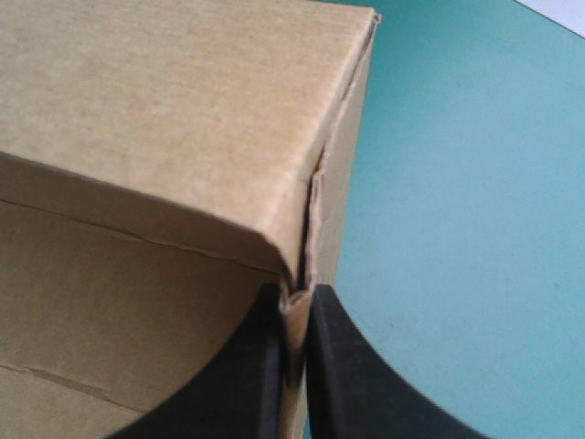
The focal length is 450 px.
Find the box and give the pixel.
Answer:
(183,110)

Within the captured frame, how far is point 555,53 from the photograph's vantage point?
0.396m

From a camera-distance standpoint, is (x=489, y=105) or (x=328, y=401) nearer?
(x=328, y=401)

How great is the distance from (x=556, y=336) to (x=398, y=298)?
4.18 inches

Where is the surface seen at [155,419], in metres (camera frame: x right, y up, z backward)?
(-0.019, -0.030, -0.063)

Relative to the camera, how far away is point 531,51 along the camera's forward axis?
396mm

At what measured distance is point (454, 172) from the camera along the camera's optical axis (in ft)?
1.136

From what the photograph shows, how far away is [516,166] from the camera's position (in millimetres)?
350

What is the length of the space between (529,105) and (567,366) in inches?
7.90

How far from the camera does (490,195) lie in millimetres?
340

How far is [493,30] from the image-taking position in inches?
15.91

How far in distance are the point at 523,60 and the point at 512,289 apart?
20.2cm

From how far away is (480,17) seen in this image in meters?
0.410

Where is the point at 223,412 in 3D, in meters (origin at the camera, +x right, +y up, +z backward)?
(-0.010, -0.031, -0.065)

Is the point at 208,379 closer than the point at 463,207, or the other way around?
the point at 208,379

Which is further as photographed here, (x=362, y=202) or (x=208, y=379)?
(x=362, y=202)

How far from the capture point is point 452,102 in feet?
1.220

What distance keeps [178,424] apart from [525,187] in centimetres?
34.3
